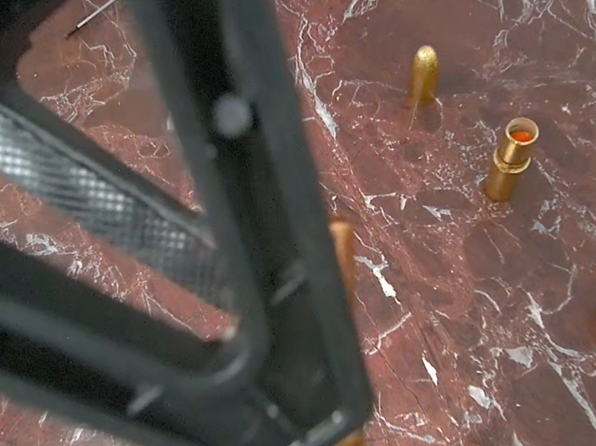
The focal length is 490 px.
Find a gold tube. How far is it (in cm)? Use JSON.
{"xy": [519, 135], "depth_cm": 26.4}
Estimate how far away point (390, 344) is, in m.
0.28
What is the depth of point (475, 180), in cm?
31.7
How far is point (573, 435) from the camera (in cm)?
24.9
